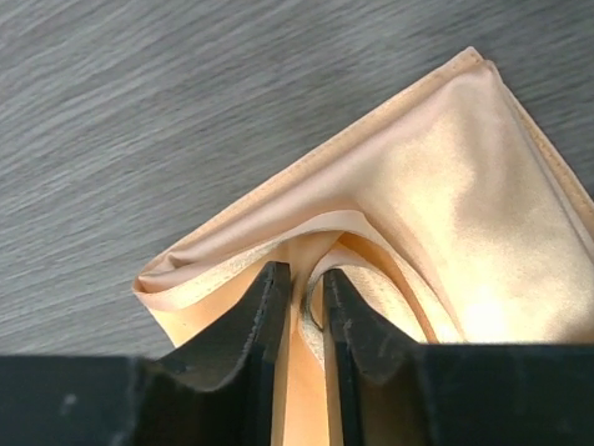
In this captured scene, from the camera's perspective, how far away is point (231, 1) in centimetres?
15.9

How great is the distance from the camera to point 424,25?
0.14 metres

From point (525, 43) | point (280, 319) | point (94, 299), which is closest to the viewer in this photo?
point (280, 319)

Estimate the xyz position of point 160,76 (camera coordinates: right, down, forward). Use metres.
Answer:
(-0.048, -0.052, 0.175)

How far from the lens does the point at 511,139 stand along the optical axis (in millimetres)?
136

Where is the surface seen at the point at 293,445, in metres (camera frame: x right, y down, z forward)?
(-0.001, 0.088, 0.194)

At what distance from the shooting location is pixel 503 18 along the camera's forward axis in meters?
0.14

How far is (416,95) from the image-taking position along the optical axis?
0.15 meters

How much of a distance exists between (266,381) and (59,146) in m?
0.16

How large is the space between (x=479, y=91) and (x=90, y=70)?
0.453 ft

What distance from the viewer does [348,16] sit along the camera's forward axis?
0.15 m

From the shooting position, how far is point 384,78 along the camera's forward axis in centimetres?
15.0

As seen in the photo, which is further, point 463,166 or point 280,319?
point 463,166

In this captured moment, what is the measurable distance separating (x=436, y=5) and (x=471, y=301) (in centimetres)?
9.0

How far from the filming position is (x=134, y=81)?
0.18 m

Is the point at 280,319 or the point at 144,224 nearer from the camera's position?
the point at 280,319

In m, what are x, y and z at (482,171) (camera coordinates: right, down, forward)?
(0.054, -0.015, 0.140)

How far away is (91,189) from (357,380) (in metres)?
0.16

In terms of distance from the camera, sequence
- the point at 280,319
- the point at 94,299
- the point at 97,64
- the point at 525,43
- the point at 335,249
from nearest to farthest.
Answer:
the point at 280,319, the point at 525,43, the point at 335,249, the point at 97,64, the point at 94,299

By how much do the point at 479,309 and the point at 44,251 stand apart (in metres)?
0.18

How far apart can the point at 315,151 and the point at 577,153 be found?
8.0 cm

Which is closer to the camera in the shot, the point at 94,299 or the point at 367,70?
the point at 367,70

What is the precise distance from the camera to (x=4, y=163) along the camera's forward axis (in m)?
0.21
